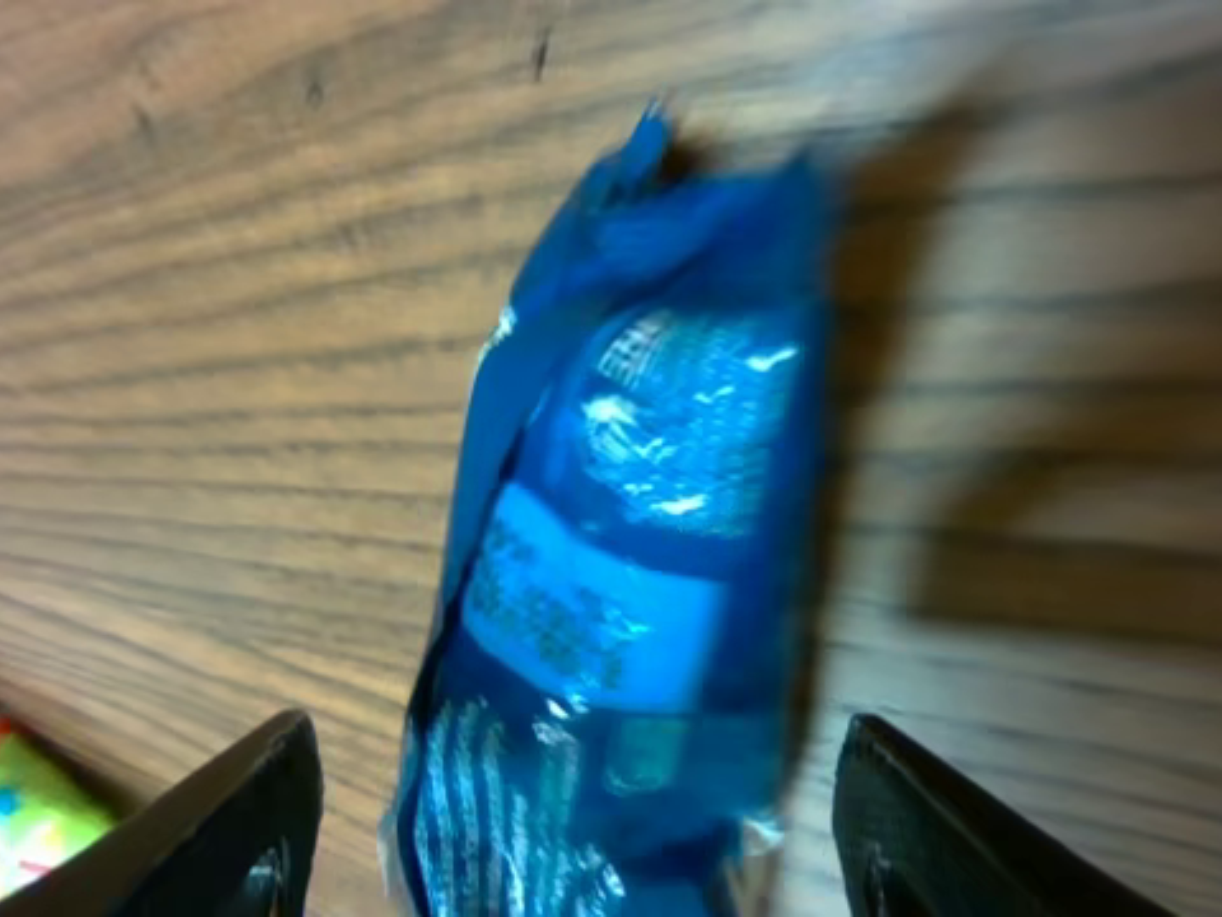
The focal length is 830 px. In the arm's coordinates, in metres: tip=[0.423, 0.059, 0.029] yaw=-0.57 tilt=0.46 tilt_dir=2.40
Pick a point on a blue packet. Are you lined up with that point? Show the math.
Blue packet: at (632, 561)
Where the gripper would land: (579, 745)
Gap right in the picture ≈ 0.005 m
Gap up in the picture ≈ 0.023 m
Picture right, in the arm's axes = (cos(yaw), sin(yaw)) = (cos(-0.57), sin(-0.57)) = (0.842, -0.540)
Picture up, in the arm's axes = (-sin(yaw), cos(yaw)) = (0.540, 0.842)
Move = gap right * picture right + gap up * picture up = 0.005 * (0.842, -0.540) + 0.023 * (0.540, 0.842) = (0.017, 0.017) m
Goal = tip + move = (0.423, 0.059) + (0.017, 0.017) = (0.440, 0.076) m
Length of the move = sqrt(0.017^2 + 0.017^2) = 0.024 m
Lined up (within 0.02 m)? 0.024 >= 0.02, so no
